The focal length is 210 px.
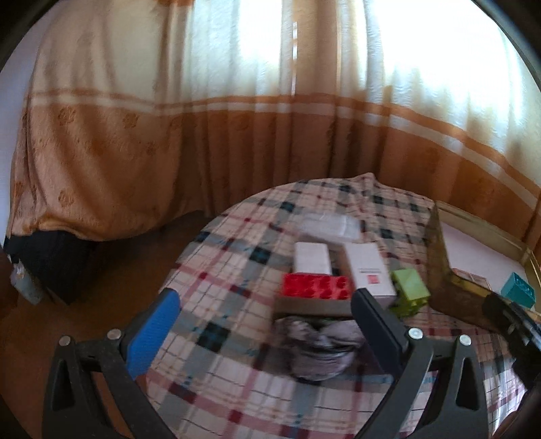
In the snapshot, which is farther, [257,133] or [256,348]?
[257,133]

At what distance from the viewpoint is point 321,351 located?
0.117 meters

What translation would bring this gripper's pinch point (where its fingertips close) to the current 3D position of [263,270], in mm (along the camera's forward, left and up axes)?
(83, 0, -7)

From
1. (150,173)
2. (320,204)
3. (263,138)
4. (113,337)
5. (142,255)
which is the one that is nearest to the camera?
(113,337)

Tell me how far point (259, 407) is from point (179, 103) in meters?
1.194

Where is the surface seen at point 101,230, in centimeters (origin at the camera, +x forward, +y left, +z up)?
(70.7, 71.6, 0.4)

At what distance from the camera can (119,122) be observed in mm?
625

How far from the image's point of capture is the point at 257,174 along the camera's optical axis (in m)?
0.816

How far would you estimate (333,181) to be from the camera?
0.390 metres

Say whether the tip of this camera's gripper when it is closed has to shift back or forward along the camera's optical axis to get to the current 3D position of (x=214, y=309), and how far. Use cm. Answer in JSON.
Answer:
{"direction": "forward", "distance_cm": 3.8}

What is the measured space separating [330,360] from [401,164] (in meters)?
0.531

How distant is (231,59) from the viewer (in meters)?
0.605

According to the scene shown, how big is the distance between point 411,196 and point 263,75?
2.024ft

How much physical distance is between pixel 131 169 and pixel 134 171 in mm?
20

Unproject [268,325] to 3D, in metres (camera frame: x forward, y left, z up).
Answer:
(0.163, -0.004, -0.080)

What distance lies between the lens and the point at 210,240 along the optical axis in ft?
0.794

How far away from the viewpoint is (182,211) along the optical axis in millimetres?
1196

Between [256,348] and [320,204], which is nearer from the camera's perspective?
[256,348]

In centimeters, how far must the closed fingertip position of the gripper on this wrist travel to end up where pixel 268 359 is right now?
6.4

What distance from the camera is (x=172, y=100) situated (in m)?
0.843

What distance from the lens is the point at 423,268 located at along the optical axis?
8.29 inches

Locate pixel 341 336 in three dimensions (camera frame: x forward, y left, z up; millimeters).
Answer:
(126, -54, -74)

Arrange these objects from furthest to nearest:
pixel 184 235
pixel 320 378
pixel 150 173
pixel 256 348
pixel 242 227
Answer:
pixel 184 235 → pixel 150 173 → pixel 242 227 → pixel 256 348 → pixel 320 378

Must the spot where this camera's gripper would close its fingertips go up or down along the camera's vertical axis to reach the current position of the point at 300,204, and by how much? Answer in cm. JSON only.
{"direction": "up", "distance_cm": 7.7}

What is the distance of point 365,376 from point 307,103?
24.76 inches

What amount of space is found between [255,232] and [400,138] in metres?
0.452
